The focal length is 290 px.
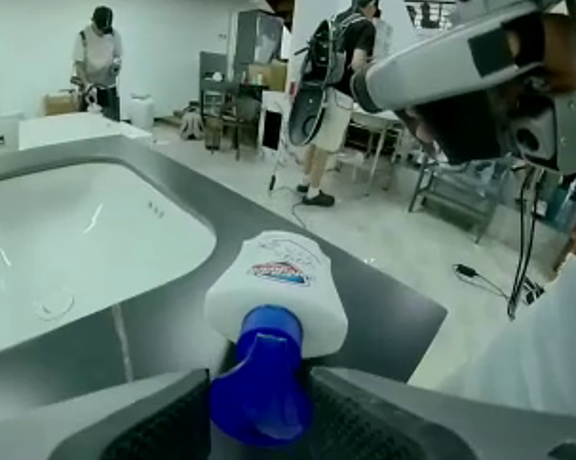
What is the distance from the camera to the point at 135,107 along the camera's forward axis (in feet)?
14.15

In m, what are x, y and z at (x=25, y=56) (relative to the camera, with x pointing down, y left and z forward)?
(-2.722, 3.938, 2.932)

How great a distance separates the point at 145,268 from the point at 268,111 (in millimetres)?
3222

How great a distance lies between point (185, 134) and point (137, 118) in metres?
1.17

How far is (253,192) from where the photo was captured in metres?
2.57

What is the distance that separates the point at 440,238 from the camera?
2254mm

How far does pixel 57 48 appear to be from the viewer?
10.574 ft

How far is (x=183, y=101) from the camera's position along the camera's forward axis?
505.3cm

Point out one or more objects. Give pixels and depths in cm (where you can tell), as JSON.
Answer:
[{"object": "white bottle", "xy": [278, 286], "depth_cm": 12.9}, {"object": "blue cap", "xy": [259, 388]}]

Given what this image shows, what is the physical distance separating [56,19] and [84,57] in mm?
2353

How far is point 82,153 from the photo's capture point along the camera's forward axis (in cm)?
52.4

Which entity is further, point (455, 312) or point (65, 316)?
point (455, 312)

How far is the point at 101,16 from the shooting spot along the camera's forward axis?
204.9 cm

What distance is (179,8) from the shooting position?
423.6cm

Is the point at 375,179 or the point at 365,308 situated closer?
the point at 365,308

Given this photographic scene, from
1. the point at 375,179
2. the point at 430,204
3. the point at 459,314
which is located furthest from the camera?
the point at 375,179

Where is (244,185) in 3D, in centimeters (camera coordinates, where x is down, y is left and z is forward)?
(-43.0, 41.4, 269.4)

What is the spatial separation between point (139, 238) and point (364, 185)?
2.96 meters
